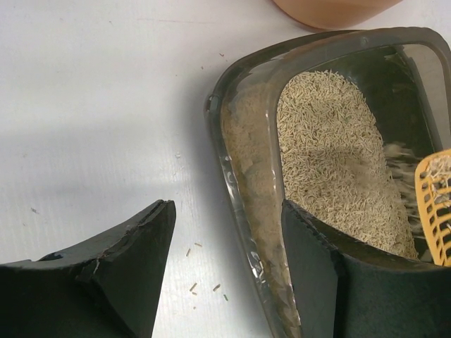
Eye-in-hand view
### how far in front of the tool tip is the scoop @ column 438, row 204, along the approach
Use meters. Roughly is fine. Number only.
0.03

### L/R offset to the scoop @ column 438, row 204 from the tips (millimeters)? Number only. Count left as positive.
-157

